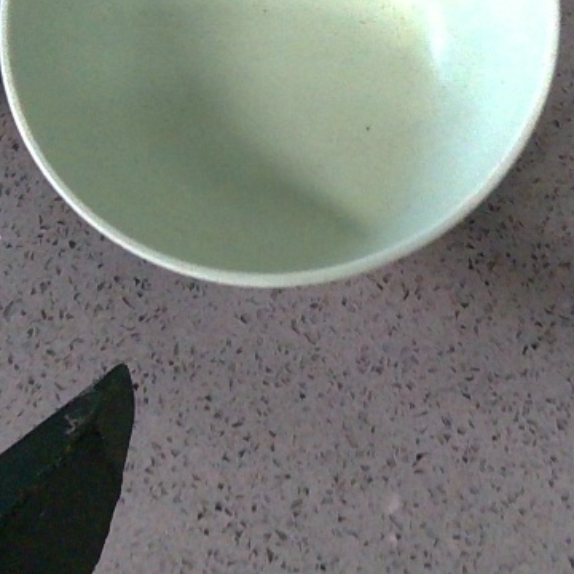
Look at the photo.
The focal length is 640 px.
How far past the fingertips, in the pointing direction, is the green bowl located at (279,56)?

13.1 centimetres.

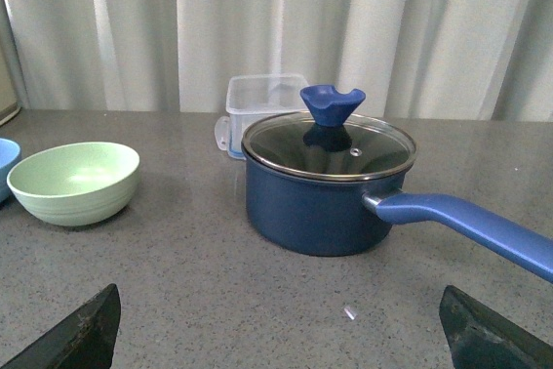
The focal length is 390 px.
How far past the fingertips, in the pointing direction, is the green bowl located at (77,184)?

35.1 centimetres.

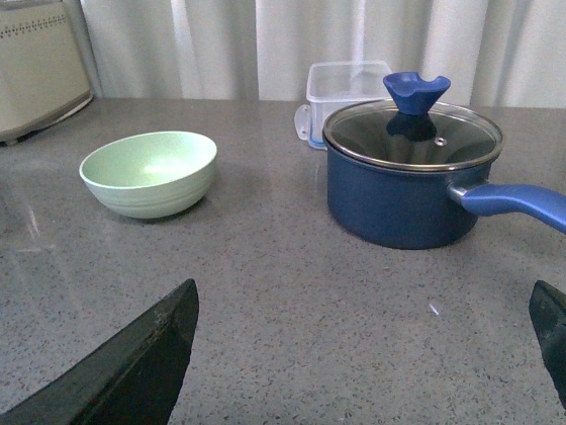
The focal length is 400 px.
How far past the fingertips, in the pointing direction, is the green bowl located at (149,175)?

34.9 centimetres.

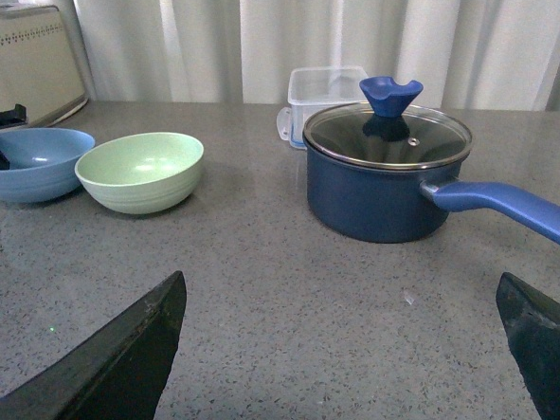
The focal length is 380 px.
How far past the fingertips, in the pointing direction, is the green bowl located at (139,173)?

34.8 centimetres.

